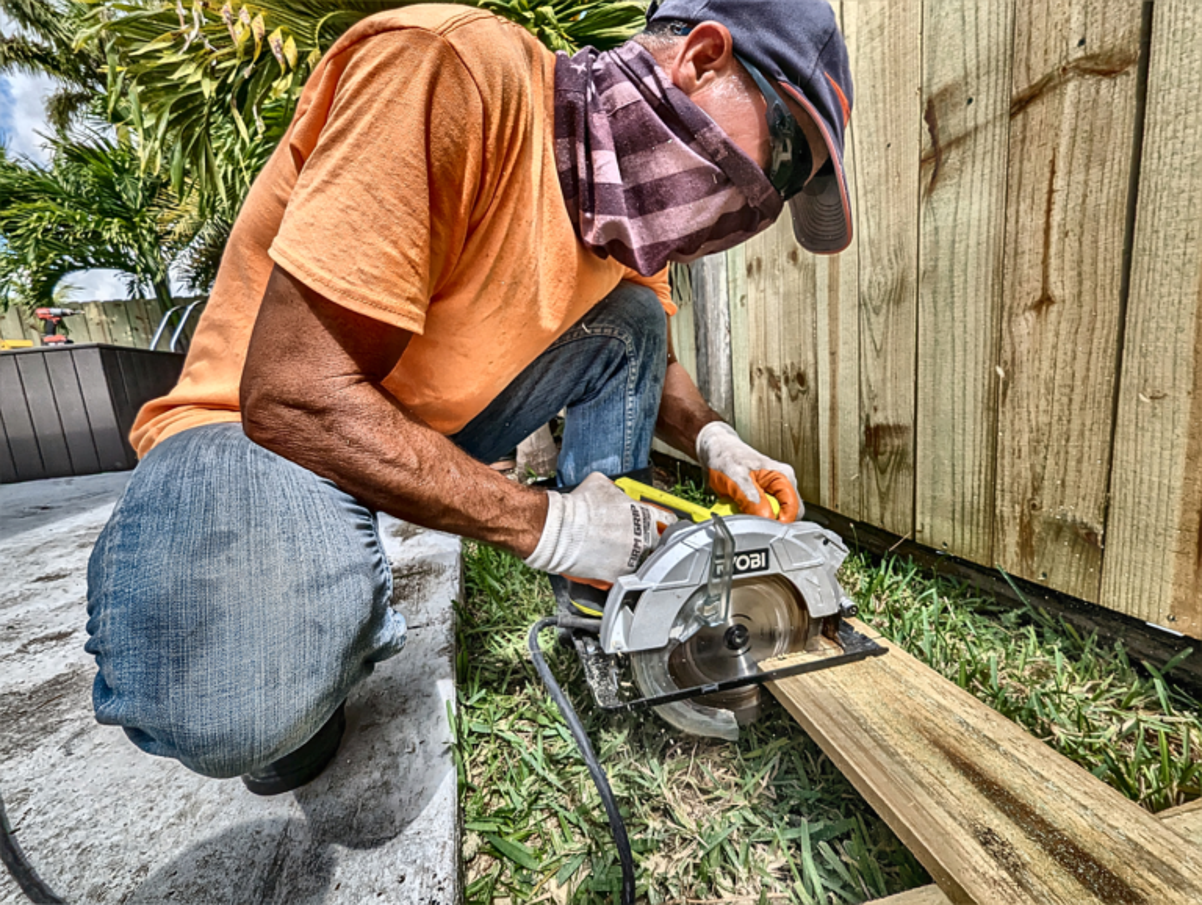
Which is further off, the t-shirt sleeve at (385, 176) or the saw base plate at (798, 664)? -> The saw base plate is the farther one.
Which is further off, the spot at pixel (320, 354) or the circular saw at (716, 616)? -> The circular saw at (716, 616) is the farther one.
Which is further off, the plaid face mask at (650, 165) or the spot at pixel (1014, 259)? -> The spot at pixel (1014, 259) is the farther one.
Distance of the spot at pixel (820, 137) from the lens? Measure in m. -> 0.620 m, roughly.
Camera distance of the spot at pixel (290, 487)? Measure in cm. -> About 56.4 cm.
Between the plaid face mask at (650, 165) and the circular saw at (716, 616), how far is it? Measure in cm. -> roughly 41.0 cm
